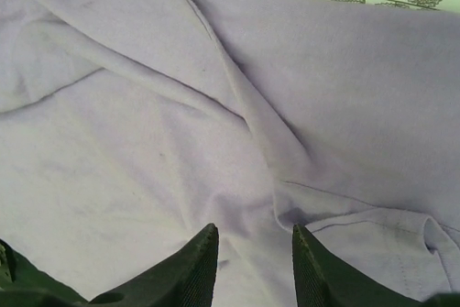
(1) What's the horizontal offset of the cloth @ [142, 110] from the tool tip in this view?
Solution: 7.7 centimeters to the left
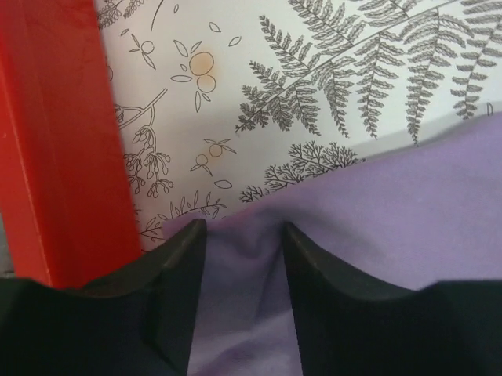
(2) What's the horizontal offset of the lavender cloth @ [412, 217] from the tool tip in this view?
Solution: 7.7 centimeters to the right
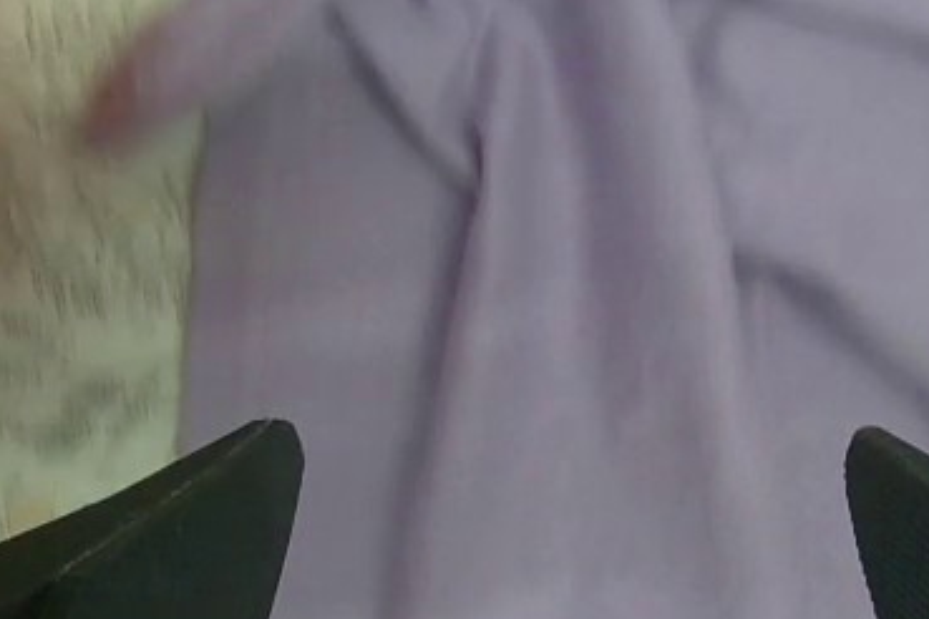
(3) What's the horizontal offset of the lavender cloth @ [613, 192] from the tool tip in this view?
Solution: 1.1 centimeters to the right
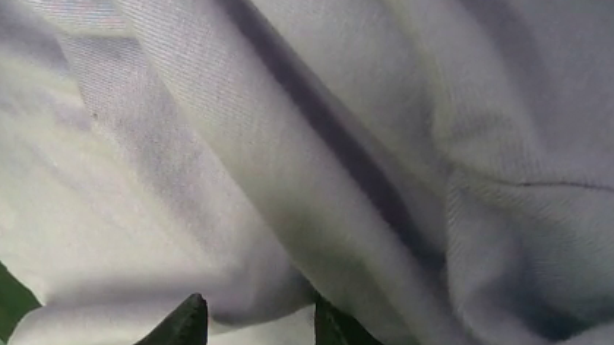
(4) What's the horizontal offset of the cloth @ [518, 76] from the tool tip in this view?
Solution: 4.0 centimeters to the right
